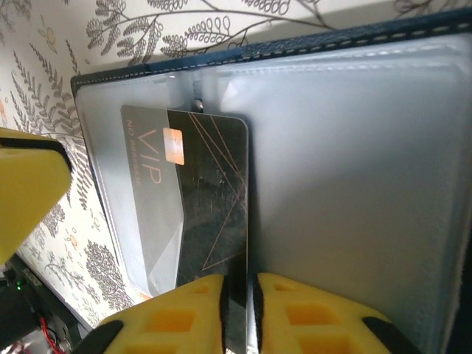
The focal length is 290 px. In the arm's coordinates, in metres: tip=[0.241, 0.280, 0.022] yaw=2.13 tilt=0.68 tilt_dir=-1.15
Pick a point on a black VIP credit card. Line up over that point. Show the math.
Black VIP credit card: pixel (210, 192)
Where the gripper would land: (247, 281)
Gap right in the picture ≈ -0.014 m
Gap up in the picture ≈ 0.028 m
Picture right, in the arm's axes = (cos(yaw), sin(yaw)) = (cos(2.13), sin(2.13)) = (-0.531, 0.848)
Picture up, in the arm's axes = (-sin(yaw), cos(yaw)) = (-0.848, -0.531)
Move = gap right × picture right + gap up × picture up = -0.014 × (-0.531, 0.848) + 0.028 × (-0.848, -0.531) = (-0.016, -0.027) m
Target = tip + move = (0.241, 0.280) + (-0.016, -0.027) = (0.225, 0.253) m
Distance to move = √((-0.016)² + (-0.027)²) = 0.031 m
Already lined up (within 0.02 m)? 0.031 ≥ 0.02, so no
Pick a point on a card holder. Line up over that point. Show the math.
Card holder: pixel (354, 184)
Where the gripper would land: (247, 281)
Gap right in the picture ≈ 0.029 m
Gap up in the picture ≈ 0.040 m
Picture right, in the arm's axes = (cos(yaw), sin(yaw)) = (cos(2.13), sin(2.13)) = (-0.531, 0.848)
Picture up, in the arm's axes = (-sin(yaw), cos(yaw)) = (-0.848, -0.531)
Move = gap right × picture right + gap up × picture up = 0.029 × (-0.531, 0.848) + 0.040 × (-0.848, -0.531) = (-0.049, 0.003) m
Target = tip + move = (0.241, 0.280) + (-0.049, 0.003) = (0.192, 0.283) m
Distance to move = √((-0.049)² + 0.003²) = 0.049 m
Already lined up (within 0.02 m)? 0.049 ≥ 0.02, so no
